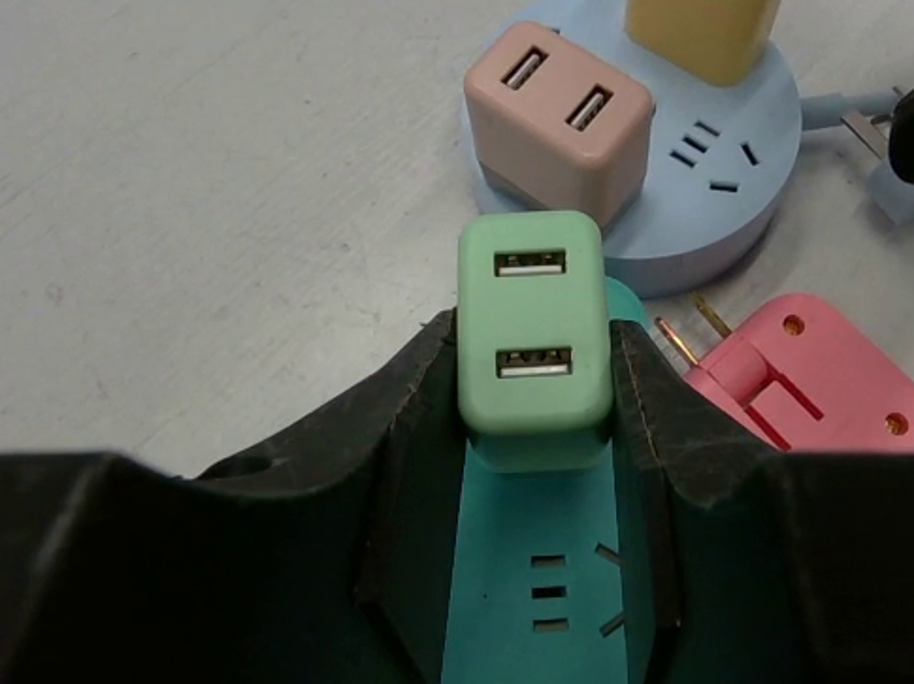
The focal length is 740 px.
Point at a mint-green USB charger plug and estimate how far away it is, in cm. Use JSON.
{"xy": [536, 387], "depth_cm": 11.9}
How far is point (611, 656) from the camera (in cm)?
14.6
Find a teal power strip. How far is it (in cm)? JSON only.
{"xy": [536, 594], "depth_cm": 14.8}
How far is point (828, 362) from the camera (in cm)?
19.8
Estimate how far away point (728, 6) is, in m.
0.190
